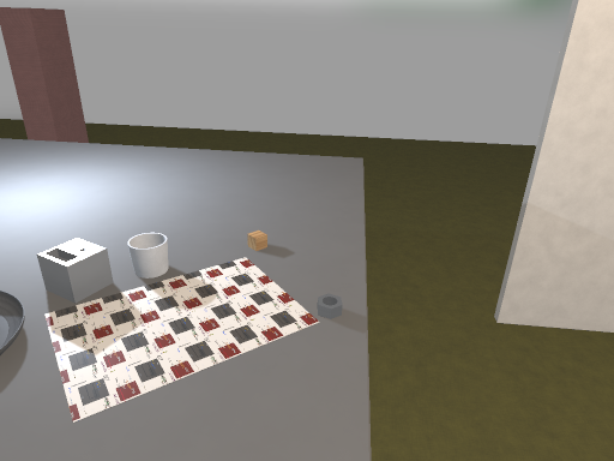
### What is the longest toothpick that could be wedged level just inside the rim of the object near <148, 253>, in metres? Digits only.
0.052

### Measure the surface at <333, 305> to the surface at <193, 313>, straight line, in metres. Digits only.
0.189

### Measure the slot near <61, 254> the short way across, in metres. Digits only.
0.019

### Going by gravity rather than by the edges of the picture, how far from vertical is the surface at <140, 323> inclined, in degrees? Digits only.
90

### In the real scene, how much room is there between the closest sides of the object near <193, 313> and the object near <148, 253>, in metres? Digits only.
0.016

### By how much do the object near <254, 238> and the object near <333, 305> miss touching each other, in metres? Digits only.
0.191

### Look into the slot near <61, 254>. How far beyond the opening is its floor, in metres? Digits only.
0.014

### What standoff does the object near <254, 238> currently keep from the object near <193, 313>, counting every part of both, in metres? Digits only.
0.027

